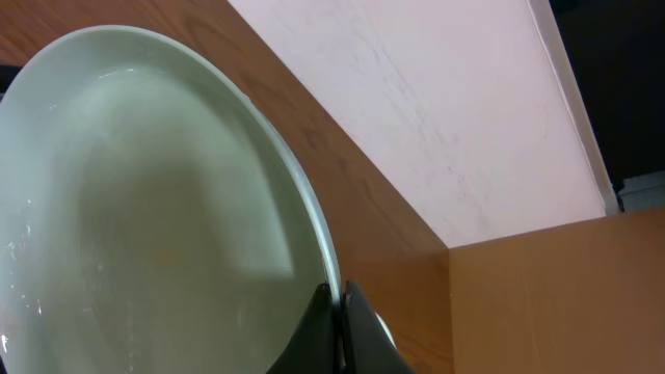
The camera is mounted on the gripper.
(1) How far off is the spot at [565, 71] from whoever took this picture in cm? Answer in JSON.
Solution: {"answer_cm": 52.5}
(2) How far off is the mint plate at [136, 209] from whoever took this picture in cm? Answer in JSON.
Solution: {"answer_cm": 12.7}
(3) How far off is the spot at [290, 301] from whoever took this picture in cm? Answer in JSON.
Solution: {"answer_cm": 11.0}
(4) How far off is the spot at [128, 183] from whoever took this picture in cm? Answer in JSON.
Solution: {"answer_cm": 12.8}
